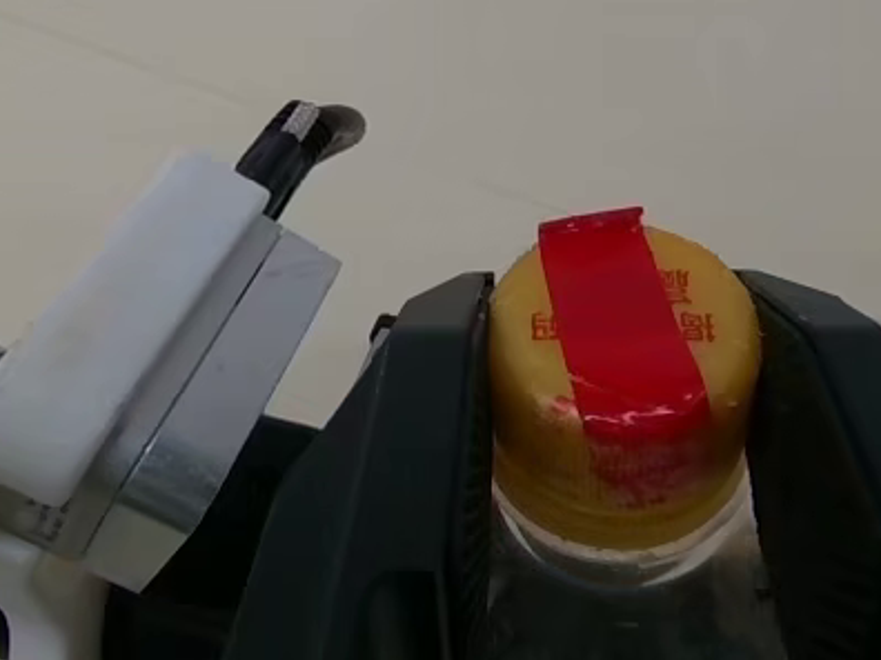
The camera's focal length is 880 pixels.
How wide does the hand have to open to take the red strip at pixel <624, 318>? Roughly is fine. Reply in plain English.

It measures about 0.01 m.

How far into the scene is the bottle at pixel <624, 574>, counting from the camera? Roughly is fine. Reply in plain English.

About 0.09 m.

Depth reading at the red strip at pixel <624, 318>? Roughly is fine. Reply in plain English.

0.08 m.

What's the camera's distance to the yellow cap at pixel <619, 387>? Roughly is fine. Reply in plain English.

I'd estimate 0.08 m.

